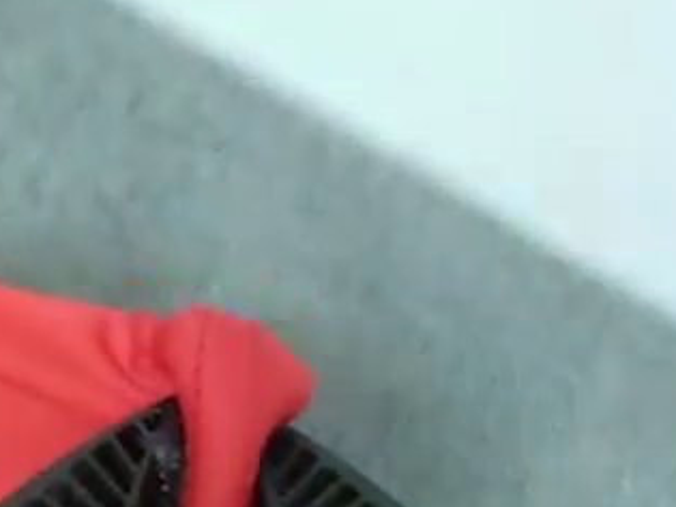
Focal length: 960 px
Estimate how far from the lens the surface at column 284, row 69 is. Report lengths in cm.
32.1cm
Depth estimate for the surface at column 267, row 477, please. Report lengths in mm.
117mm
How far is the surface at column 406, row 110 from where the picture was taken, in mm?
336mm
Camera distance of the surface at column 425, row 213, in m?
0.325m
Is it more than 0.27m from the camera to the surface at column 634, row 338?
yes
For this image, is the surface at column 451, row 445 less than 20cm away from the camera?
no
